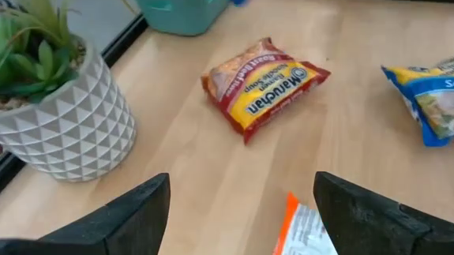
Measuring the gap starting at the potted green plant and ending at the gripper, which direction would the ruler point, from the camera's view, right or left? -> right
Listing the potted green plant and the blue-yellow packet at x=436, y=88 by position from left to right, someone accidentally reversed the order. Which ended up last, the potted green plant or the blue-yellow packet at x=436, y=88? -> the potted green plant
